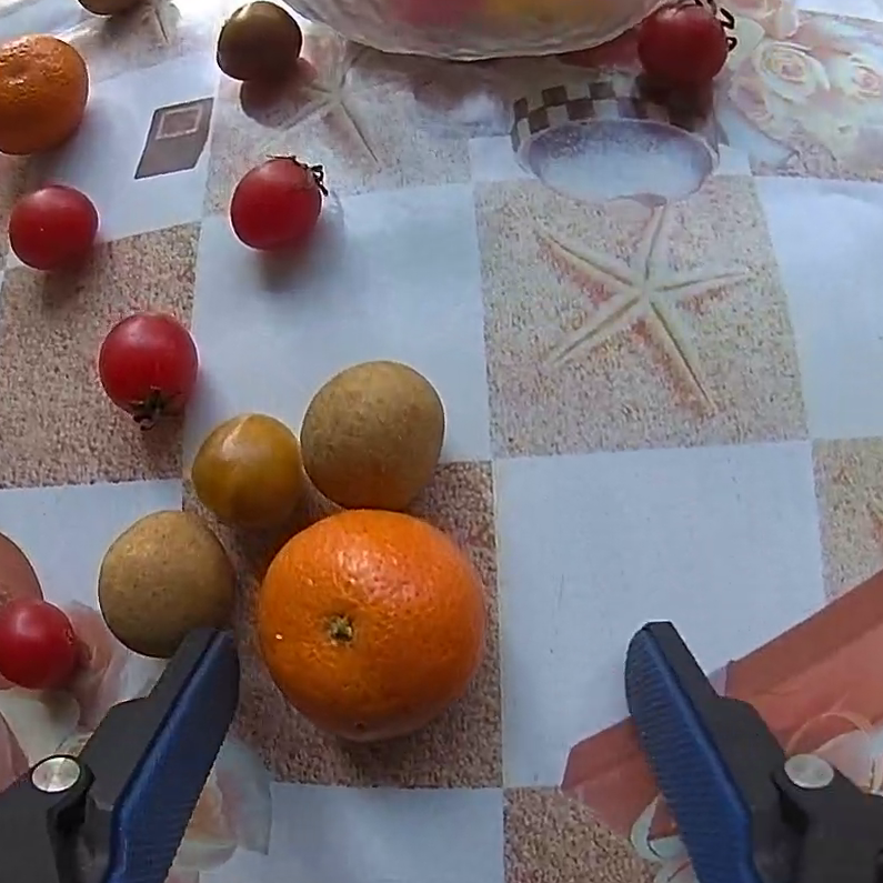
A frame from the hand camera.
1. After mirroring the image horizontally, which of the two has the smaller x coordinate, the red tomato at pixel (147, 362) or the big orange at pixel (369, 623)?
the big orange
2. Which way, right or left, would the red tomato at pixel (147, 362) travel in the picture if someone kicked it straight away from the big orange at pixel (369, 623)?
left
3. Sorting by position in the frame with the lowest in the image listed first, which of the big orange at pixel (369, 623) or the red tomato at pixel (147, 362) comes first?
the big orange
